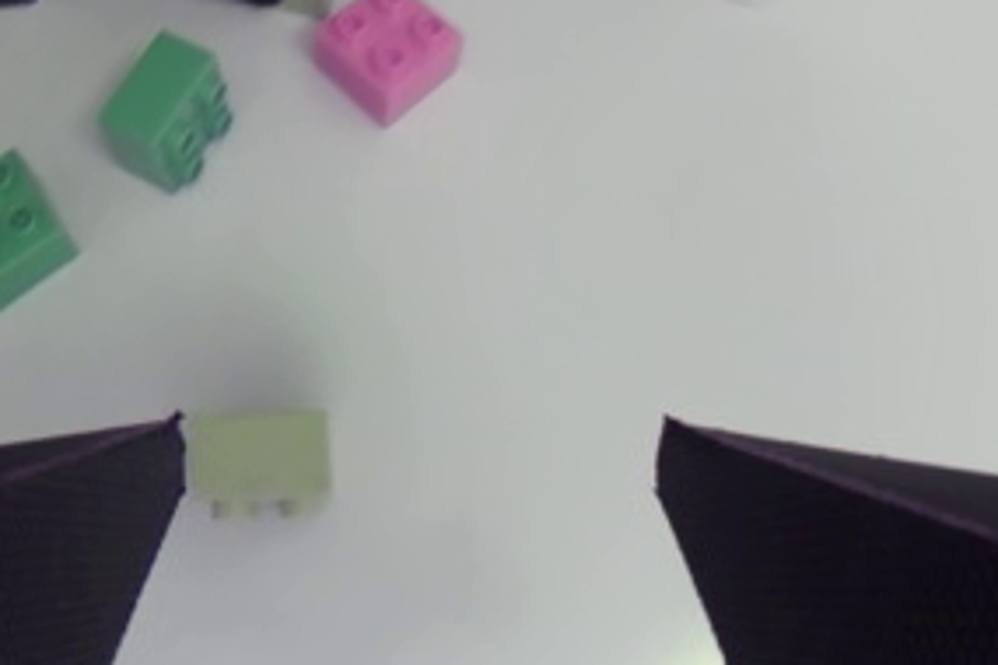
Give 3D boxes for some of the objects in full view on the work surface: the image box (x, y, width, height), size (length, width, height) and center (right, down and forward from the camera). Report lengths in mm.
green toy block: [98, 32, 133, 160]; [33, 27, 32]; [-89, -55, 201] mm

